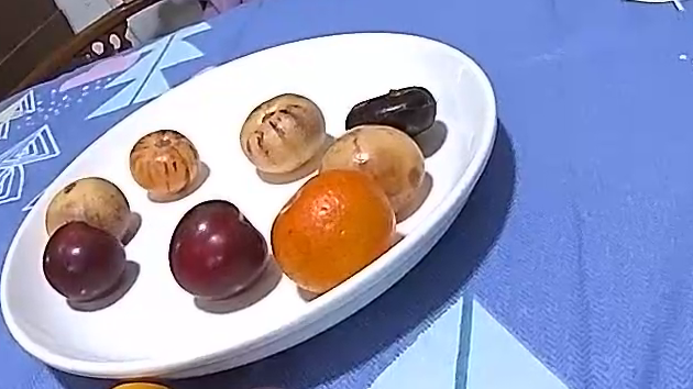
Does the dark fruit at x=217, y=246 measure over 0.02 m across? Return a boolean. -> true
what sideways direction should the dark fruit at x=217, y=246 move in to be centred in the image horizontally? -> right
